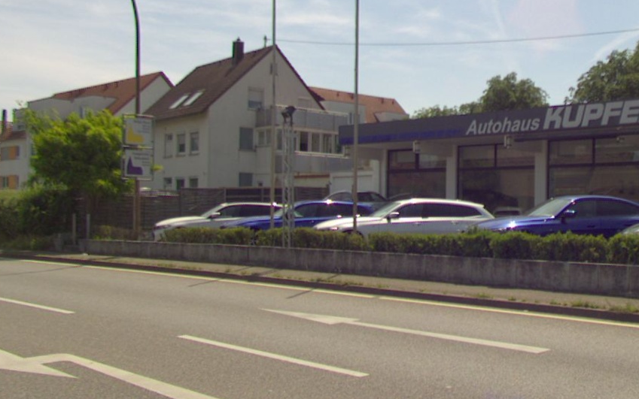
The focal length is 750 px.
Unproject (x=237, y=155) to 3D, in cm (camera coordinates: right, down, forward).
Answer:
(-498, -272, 4856)

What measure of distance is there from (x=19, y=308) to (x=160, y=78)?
59.4m

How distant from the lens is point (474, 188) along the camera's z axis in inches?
1397

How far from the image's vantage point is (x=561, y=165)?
25.2 meters

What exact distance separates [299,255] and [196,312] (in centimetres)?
529

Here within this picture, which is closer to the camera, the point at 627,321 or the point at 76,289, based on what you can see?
the point at 627,321

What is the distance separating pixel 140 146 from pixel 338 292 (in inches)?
458

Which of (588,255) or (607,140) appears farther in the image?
(607,140)

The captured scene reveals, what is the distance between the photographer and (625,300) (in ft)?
32.4

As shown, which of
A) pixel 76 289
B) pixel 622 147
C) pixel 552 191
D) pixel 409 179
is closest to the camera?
pixel 76 289

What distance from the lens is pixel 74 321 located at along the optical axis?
1060 cm

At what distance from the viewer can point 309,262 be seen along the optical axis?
15.8 meters

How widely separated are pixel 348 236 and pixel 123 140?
43.3ft

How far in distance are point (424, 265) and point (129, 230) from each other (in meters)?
16.7

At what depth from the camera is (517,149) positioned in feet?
79.2

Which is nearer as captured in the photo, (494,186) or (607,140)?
(607,140)

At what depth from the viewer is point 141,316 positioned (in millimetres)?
10600

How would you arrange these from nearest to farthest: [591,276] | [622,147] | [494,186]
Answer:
[591,276], [622,147], [494,186]

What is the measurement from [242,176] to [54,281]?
1278 inches

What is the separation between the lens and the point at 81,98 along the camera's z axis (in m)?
78.3

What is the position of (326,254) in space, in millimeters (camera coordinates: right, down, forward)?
(176, 1091, 15416)

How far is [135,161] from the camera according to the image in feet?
74.4

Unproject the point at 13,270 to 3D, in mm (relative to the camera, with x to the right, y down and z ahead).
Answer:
(-7490, 1727, 20113)
